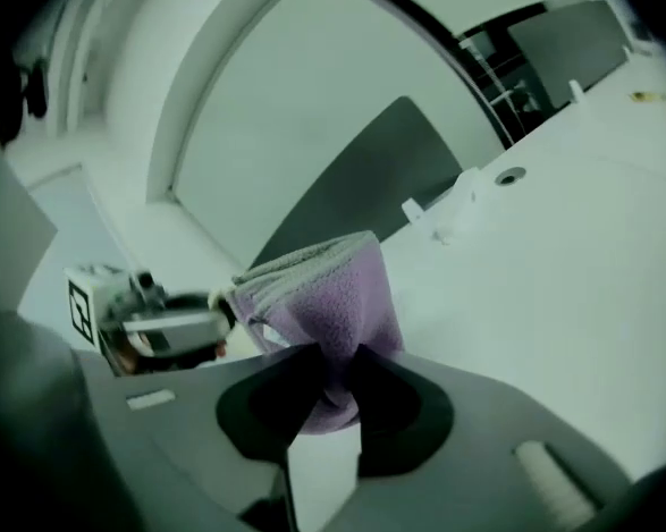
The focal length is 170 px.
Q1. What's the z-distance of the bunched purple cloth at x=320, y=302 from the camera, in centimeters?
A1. Approximately 8.8 cm.

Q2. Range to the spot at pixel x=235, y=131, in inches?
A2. Approximately 22.1 in.

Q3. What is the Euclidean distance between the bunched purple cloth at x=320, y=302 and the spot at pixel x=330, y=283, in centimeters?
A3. Approximately 1.2 cm.

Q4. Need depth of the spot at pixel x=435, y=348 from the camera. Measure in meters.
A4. Approximately 0.172 m.

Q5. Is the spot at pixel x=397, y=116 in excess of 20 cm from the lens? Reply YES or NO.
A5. YES.

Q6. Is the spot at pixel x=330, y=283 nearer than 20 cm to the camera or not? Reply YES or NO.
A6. YES.

